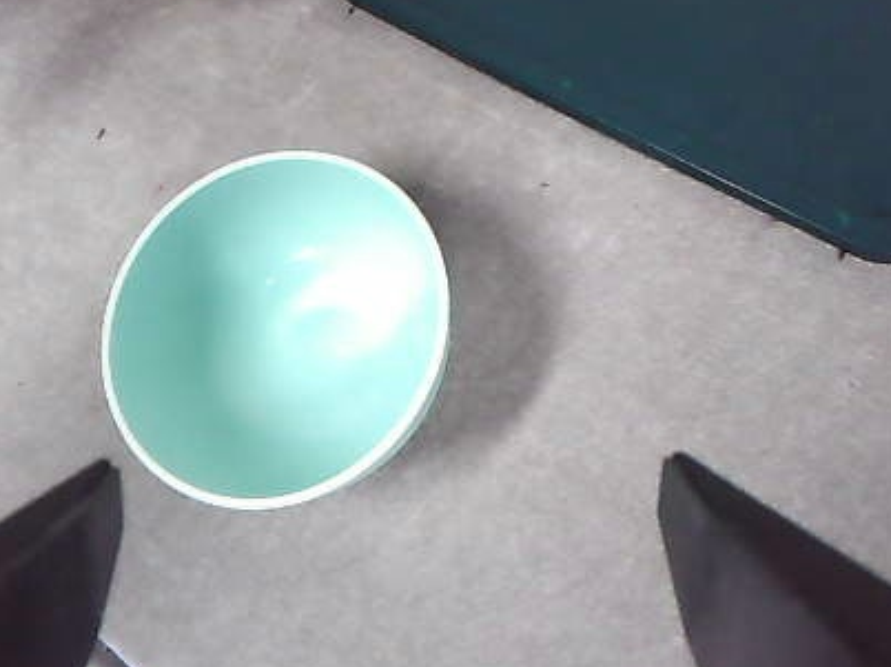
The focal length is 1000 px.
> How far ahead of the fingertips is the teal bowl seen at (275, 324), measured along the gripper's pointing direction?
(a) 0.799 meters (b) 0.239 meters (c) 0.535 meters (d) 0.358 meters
(b)
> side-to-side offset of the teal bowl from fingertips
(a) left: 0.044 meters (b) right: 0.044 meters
(a)
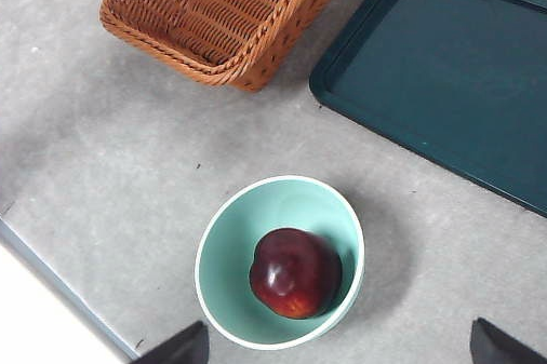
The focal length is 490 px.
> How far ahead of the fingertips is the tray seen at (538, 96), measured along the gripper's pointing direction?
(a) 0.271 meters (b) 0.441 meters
(a)
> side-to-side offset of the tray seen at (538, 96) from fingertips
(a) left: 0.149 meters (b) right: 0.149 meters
(b)
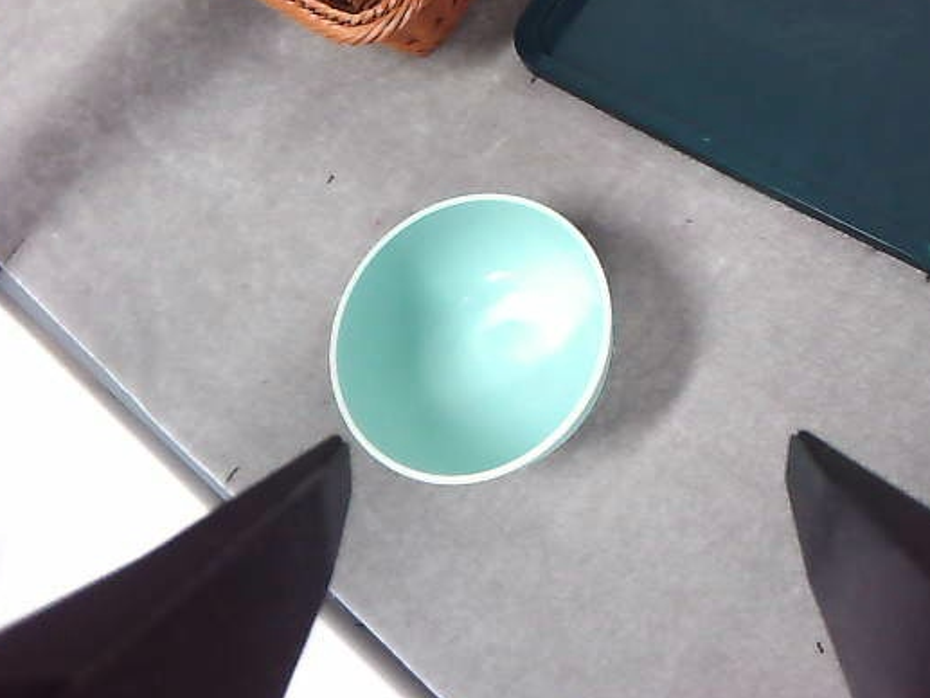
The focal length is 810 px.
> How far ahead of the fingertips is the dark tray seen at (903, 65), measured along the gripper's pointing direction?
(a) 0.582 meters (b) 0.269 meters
(b)
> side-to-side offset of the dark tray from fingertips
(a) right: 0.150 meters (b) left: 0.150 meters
(a)
